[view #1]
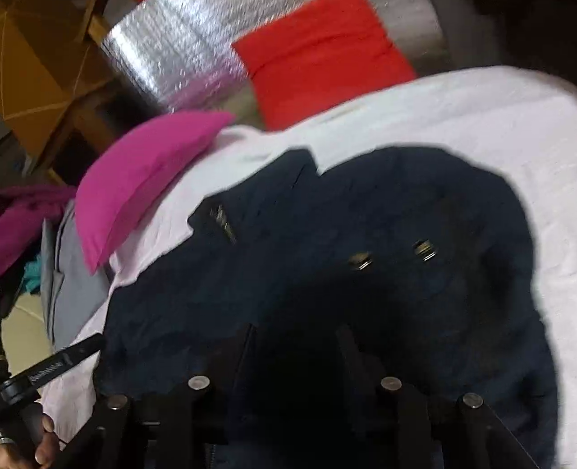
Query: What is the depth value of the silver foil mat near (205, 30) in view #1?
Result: 65.8 cm
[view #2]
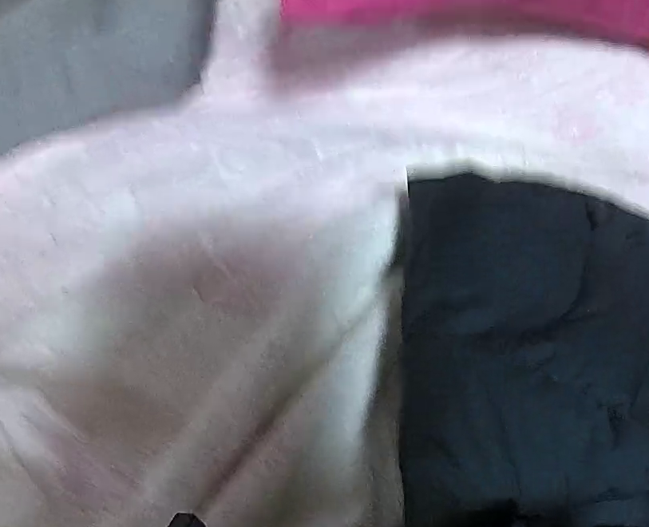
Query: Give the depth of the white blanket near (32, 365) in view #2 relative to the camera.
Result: 17.8 cm
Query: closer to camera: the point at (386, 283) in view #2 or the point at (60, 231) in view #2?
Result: The point at (386, 283) in view #2
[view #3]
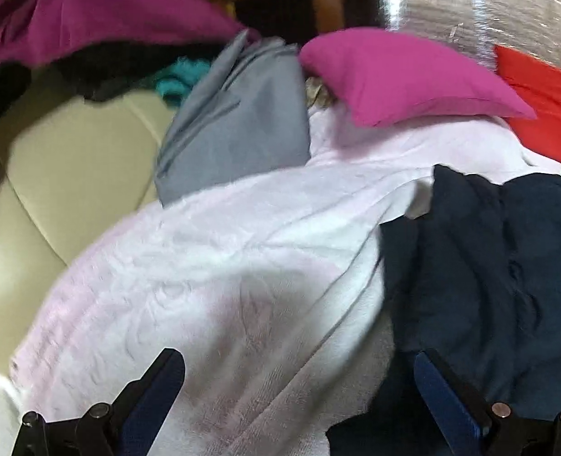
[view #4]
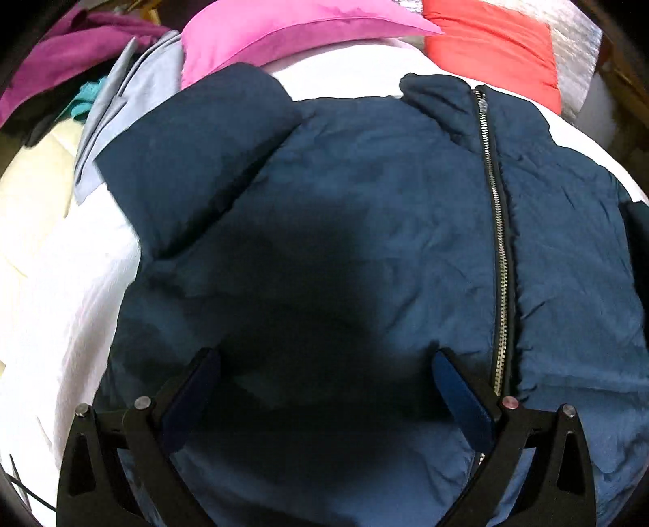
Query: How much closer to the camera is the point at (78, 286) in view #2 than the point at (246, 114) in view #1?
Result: 66.7 cm
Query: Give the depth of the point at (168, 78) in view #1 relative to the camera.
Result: 76.2 cm
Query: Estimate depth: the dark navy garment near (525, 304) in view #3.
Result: 11.6 cm
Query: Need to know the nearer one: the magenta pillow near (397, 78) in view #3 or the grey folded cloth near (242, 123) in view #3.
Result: The magenta pillow
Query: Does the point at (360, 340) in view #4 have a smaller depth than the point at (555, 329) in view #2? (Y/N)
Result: Y
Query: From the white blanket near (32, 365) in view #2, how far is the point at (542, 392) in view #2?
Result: 19.5 cm
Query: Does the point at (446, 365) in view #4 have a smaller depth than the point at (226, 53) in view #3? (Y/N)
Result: Y
